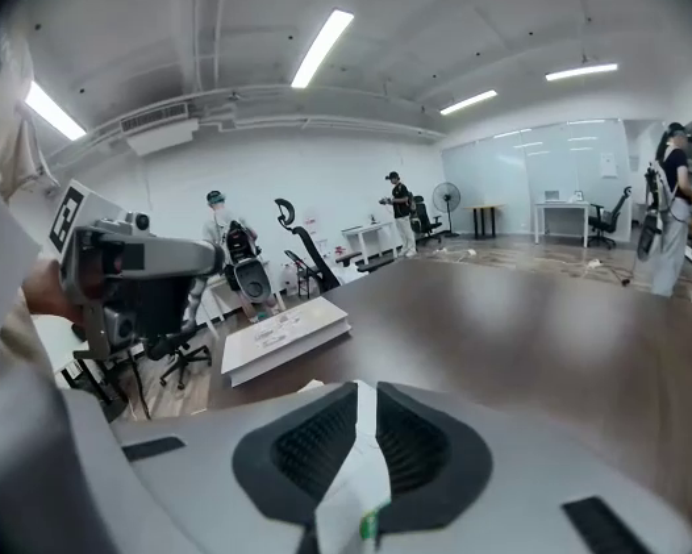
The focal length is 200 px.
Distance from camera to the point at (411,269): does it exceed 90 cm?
no
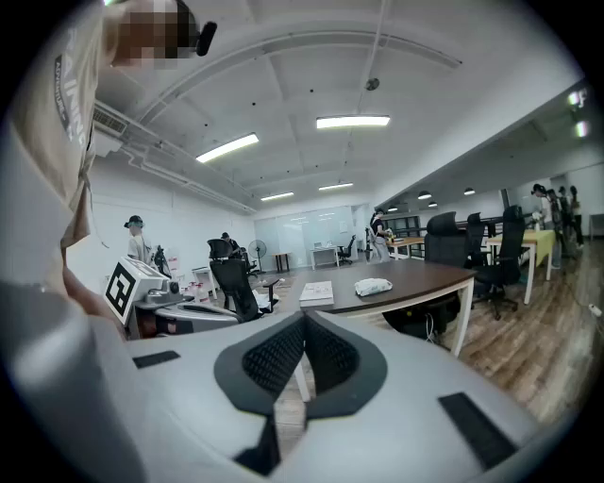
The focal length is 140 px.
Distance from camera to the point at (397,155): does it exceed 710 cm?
no
